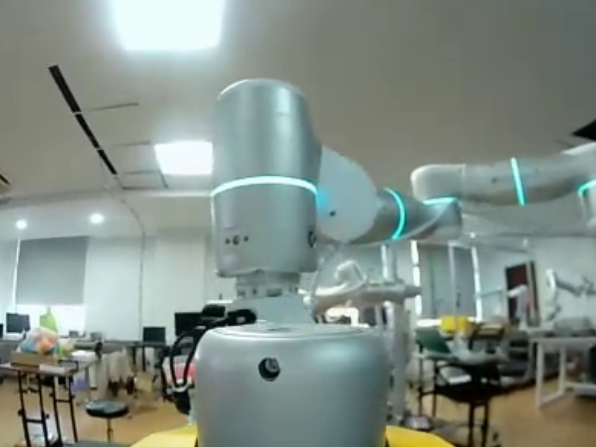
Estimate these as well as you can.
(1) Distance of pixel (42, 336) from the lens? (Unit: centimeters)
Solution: Close to 142.1 cm.
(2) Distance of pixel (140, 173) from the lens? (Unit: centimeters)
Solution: Close to 332.3 cm.
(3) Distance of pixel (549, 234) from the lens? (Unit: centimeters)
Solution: Close to 405.3 cm.
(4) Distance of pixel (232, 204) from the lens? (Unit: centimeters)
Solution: Close to 27.2 cm.
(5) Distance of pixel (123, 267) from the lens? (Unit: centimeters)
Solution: Close to 437.6 cm.
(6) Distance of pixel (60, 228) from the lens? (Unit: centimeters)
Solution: Close to 411.0 cm.
